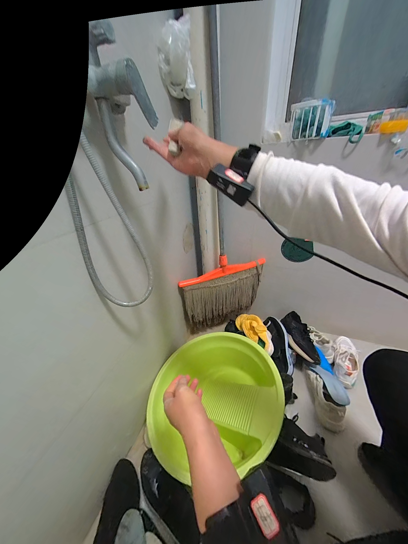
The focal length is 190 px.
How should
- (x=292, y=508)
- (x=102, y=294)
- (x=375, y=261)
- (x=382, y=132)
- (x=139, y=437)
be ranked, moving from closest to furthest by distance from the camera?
(x=375, y=261) < (x=102, y=294) < (x=292, y=508) < (x=382, y=132) < (x=139, y=437)

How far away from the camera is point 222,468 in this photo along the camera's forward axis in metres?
0.239

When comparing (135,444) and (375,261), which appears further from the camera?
(135,444)

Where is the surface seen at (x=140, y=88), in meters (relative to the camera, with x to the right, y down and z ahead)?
(-0.116, -0.337, 0.342)

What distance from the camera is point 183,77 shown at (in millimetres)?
576

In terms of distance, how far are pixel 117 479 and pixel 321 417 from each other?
0.737 meters

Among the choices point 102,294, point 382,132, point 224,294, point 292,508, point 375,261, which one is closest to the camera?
point 375,261

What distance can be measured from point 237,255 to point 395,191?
2.529 feet

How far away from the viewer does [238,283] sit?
96.1 cm

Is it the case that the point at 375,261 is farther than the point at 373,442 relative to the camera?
No

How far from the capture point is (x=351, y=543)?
1.561ft

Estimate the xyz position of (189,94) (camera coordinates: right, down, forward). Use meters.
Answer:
(-0.049, -0.585, 0.614)

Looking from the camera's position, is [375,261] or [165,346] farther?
[165,346]

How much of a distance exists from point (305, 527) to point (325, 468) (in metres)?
0.150

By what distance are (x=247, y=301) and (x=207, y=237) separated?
0.448 metres

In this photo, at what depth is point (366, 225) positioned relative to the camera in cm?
23.0

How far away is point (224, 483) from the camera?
22.8cm

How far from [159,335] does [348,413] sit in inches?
31.37

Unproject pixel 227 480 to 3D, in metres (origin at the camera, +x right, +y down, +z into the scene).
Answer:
(0.029, 0.260, 0.232)

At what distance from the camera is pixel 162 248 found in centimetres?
71.7

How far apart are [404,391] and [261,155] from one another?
2.038 feet

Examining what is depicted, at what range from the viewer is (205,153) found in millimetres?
319

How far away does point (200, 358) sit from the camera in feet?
2.954
